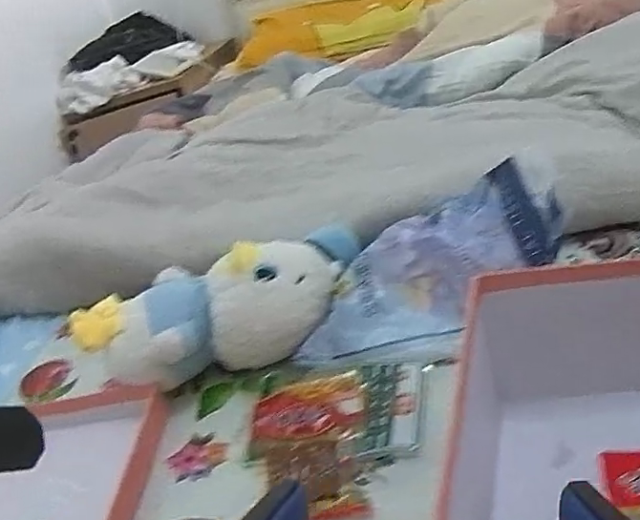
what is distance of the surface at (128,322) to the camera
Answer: I'd say 65.1 cm.
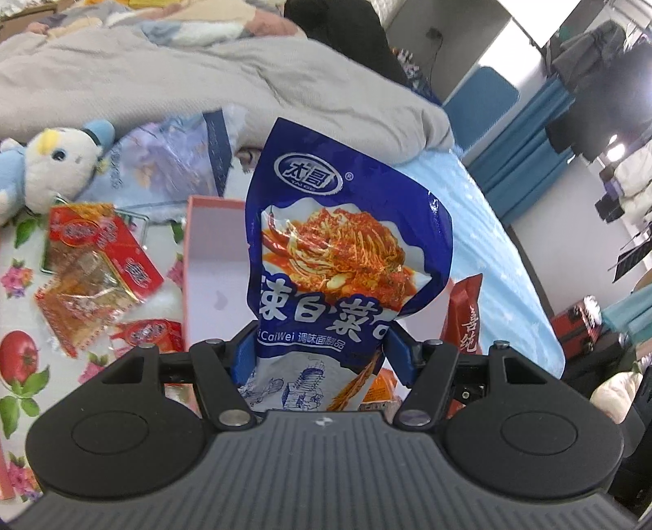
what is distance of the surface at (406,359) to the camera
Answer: I'd say 11.2 cm.
